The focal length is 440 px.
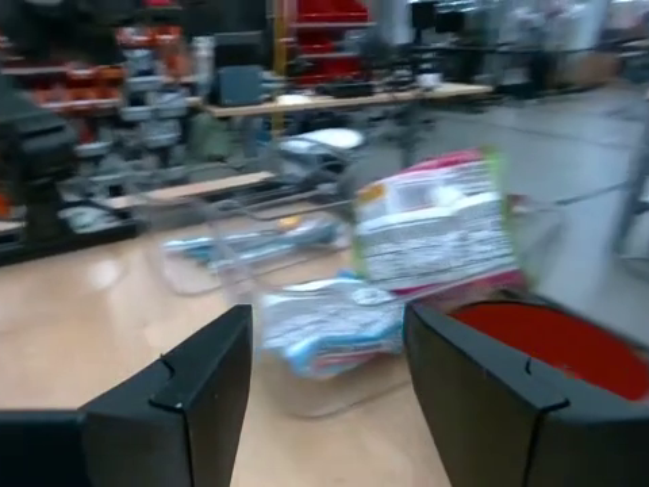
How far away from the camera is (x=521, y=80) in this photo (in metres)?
5.273

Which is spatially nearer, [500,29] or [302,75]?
[302,75]

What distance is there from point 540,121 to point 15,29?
572.3 cm

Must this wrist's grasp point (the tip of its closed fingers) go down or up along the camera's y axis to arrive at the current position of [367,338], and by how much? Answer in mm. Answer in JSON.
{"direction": "down", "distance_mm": 49}

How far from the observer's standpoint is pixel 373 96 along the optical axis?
243.6cm

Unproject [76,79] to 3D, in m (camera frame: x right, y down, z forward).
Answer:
(-1.070, -0.709, 1.781)

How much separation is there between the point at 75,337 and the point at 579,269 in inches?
93.52

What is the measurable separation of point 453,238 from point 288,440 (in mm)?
201

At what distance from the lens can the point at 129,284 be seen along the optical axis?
1.464 feet

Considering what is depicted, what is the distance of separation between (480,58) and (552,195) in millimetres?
2691

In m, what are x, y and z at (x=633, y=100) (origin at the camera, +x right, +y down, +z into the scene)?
(3.257, -1.514, 4.913)

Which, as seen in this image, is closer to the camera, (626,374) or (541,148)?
(626,374)

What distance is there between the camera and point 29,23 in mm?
371

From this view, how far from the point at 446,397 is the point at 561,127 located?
5.794m

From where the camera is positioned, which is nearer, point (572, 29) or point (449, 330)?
point (449, 330)

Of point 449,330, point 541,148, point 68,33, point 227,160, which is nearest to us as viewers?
point 449,330

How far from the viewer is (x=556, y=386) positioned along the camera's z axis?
0.220 ft

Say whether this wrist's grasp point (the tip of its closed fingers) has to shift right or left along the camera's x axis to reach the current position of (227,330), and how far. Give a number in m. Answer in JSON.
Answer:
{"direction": "left", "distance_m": 0.020}

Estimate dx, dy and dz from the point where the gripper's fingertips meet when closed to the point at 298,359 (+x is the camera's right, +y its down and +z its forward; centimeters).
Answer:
(-1.8, 5.5, 16.9)

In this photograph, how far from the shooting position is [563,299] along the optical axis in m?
1.996

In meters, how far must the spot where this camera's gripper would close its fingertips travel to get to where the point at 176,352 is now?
0.044

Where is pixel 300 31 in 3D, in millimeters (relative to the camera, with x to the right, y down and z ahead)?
(-207, -1777, 3656)

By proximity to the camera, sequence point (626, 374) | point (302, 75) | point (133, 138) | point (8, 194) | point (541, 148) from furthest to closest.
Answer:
point (541, 148), point (302, 75), point (133, 138), point (8, 194), point (626, 374)

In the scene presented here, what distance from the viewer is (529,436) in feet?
0.204

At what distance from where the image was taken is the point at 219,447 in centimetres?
7.4

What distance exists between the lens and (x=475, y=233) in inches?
14.13

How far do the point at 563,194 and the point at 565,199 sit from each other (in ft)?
0.319
